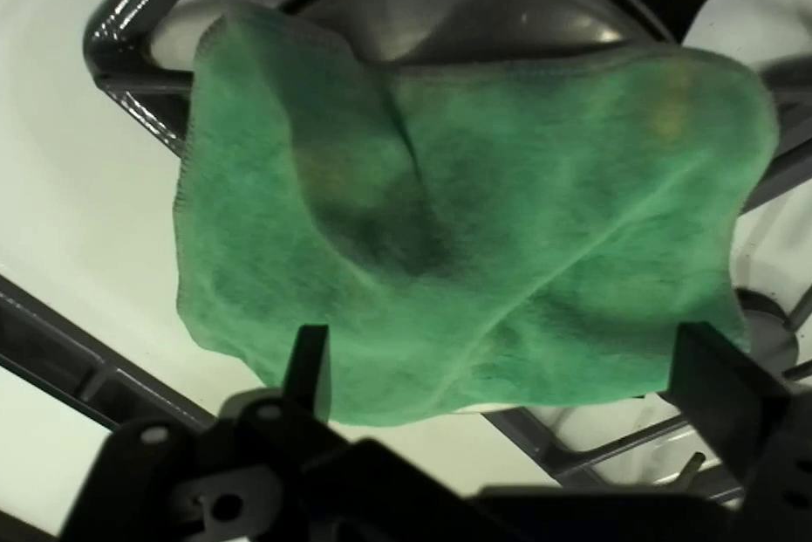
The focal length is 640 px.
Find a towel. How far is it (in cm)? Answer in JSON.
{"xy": [485, 218], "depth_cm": 16.1}
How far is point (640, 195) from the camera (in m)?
0.162
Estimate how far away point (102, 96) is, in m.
0.293
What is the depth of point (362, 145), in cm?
15.7
